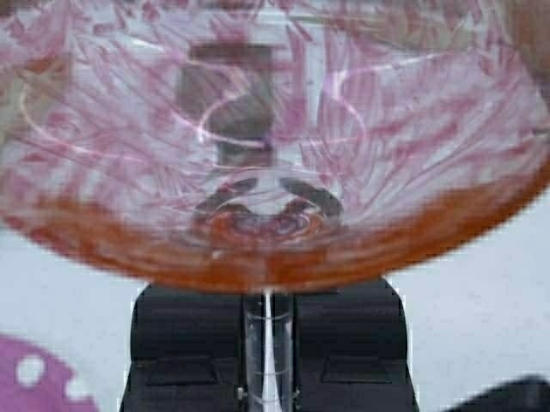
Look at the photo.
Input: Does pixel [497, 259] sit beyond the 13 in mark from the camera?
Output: Yes.
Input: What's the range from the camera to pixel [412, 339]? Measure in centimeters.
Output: 38.3 cm.
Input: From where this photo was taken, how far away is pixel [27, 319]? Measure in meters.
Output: 0.377 m.
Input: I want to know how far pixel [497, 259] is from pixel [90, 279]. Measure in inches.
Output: 12.5 in.
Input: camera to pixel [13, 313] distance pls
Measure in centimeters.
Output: 38.1 cm.
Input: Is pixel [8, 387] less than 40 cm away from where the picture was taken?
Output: Yes.
